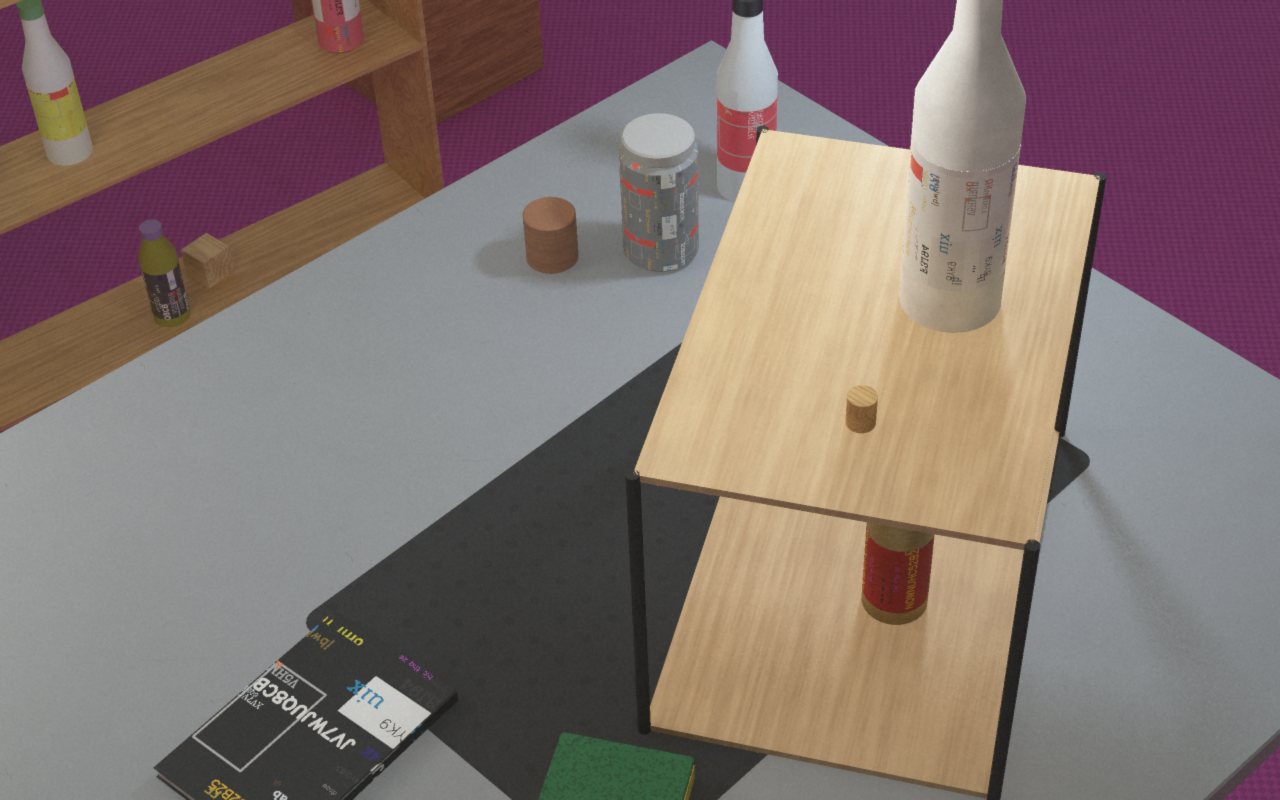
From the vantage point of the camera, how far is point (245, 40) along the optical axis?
3985 mm

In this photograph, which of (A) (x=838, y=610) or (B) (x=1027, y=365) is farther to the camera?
(A) (x=838, y=610)

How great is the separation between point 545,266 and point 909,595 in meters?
0.553

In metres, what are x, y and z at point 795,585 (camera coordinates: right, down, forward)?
(0.130, 0.155, 1.735)

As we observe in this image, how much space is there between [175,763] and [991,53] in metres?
0.820

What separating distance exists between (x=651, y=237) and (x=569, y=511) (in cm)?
32.5

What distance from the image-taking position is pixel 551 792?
61.78 inches

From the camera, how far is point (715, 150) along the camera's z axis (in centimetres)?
217.4

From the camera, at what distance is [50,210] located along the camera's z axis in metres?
2.652

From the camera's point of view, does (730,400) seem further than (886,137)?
No

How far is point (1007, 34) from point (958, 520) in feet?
8.809

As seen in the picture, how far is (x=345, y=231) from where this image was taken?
3.075 m

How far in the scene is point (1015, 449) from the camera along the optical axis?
1444 mm

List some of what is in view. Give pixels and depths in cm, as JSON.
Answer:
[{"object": "bottle", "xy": [743, 96], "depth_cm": 201.7}, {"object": "cylinder", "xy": [550, 235], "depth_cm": 200.5}]

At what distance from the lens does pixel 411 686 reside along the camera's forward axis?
5.455 ft

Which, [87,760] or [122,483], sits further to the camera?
[122,483]

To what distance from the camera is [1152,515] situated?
1789mm

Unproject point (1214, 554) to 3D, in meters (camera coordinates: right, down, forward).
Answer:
(0.486, 0.131, 1.755)
